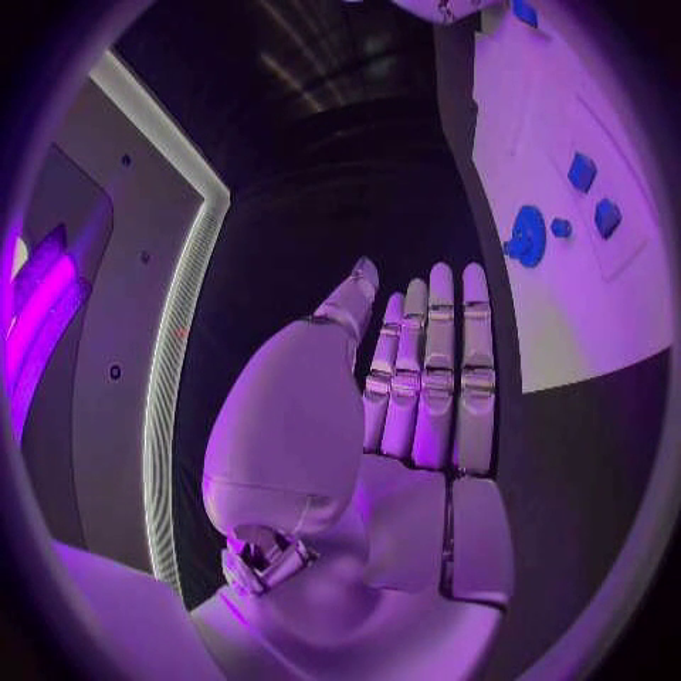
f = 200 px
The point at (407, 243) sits 66.8 centimeters from the camera.
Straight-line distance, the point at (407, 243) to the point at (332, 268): 29.9 centimeters.
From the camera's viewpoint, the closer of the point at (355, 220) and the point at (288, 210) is the point at (355, 220).
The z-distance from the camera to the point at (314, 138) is 92.4 centimeters.
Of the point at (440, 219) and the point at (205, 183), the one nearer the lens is the point at (440, 219).
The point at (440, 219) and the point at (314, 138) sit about 86.3 centimeters from each other.
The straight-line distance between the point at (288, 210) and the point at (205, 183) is 83.1 centimeters.
